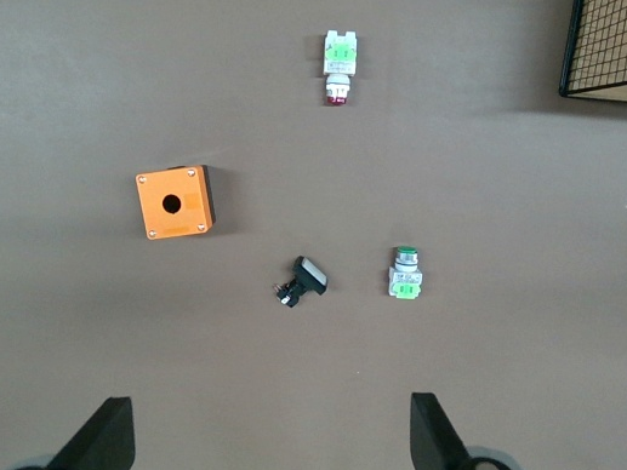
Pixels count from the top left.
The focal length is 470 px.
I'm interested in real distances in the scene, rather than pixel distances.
d(the point at (92, 164), the point at (148, 189)) - 4.2 inches
the point at (109, 469) depth estimate - 5.2 inches
measured depth of the point at (324, 12) - 22.0 inches
depth to the point at (92, 164) - 22.9 inches
